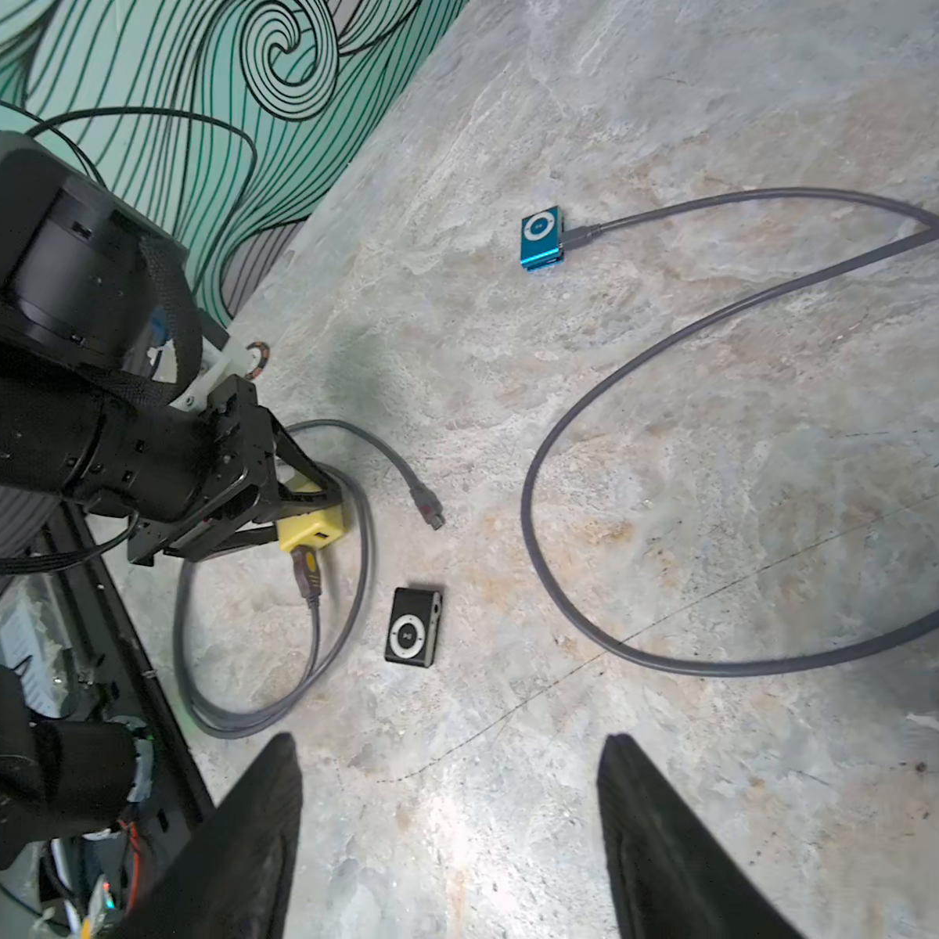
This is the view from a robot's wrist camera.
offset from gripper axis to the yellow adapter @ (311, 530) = left by 8.7 cm and down by 10.0 cm
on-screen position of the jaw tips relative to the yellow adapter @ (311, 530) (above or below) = below
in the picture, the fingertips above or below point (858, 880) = above
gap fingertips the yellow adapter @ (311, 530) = 26.1 cm
